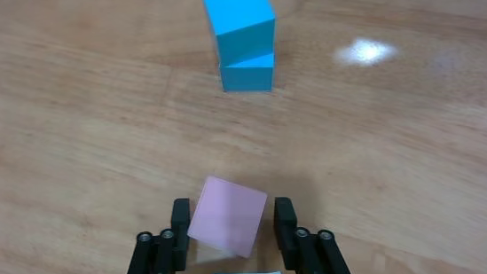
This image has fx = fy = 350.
- breadth of the pink block located at (x=227, y=217) (meters): 0.029
- camera depth of the blue block located at (x=239, y=10) (meters): 0.170
- depth of the pink block located at (x=227, y=217) (meters): 0.161
